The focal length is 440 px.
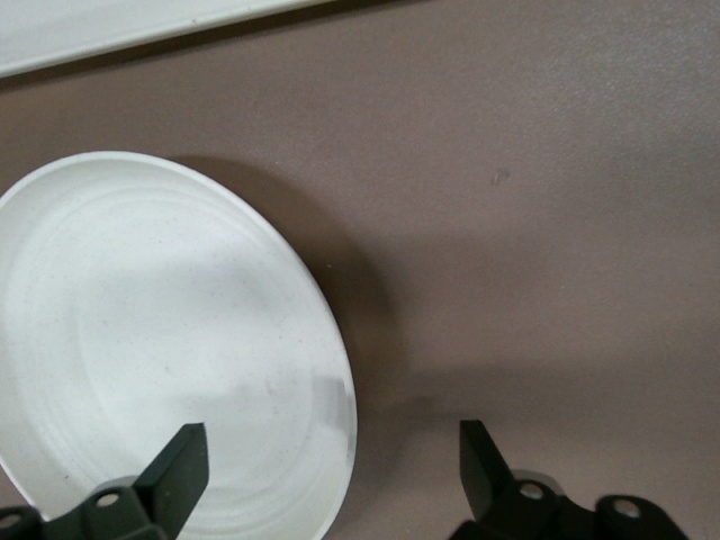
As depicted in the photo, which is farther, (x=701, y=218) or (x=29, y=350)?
(x=29, y=350)

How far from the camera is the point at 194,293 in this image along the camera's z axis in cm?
19.4

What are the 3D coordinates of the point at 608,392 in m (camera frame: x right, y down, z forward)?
(0.091, 0.045, 0.160)

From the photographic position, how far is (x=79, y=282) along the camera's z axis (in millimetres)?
207

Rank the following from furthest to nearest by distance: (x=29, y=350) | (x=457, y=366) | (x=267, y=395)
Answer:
(x=29, y=350), (x=267, y=395), (x=457, y=366)

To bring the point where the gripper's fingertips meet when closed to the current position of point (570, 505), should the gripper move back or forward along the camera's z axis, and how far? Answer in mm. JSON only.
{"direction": "back", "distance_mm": 59}

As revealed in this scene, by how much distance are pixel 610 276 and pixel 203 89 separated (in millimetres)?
173

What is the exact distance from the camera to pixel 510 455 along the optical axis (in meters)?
0.17

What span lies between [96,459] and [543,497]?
22.4 cm

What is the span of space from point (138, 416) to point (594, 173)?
0.23 m

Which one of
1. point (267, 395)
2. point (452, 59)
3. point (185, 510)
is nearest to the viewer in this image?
point (185, 510)

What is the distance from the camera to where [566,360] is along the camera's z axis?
0.16 metres

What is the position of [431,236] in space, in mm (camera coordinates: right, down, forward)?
(26, -13, 166)

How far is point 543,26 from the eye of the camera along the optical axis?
0.14 metres

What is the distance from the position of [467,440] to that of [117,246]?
170mm

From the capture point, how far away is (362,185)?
0.17 m

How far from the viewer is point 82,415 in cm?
22.4

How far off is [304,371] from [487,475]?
0.09 meters

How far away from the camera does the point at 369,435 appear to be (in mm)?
189

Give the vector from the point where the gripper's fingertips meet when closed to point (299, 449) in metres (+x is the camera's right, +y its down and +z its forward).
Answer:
(-0.017, 0.018, 0.027)

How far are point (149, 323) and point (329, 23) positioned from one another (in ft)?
0.50

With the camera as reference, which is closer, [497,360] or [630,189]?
[630,189]

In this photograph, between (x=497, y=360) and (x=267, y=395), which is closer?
(x=497, y=360)

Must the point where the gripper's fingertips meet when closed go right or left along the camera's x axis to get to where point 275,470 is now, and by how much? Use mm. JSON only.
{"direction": "left", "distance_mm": 29}

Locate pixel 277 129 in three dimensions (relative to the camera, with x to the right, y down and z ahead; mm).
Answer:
(-34, -57, 174)

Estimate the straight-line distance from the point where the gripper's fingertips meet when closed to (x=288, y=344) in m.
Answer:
0.04

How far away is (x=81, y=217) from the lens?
0.635 ft
